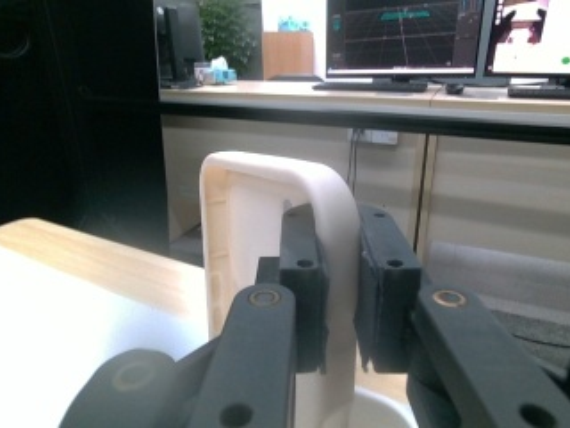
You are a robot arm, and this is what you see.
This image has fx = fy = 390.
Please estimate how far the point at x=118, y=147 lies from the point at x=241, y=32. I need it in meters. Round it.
A straight line from the point at x=118, y=147 to the point at x=241, y=32 would be 3.6 meters long.
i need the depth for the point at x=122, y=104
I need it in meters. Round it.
In this image, the depth of the point at x=122, y=104 is roughly 1.3 meters.
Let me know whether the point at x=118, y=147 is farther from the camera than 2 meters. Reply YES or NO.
NO
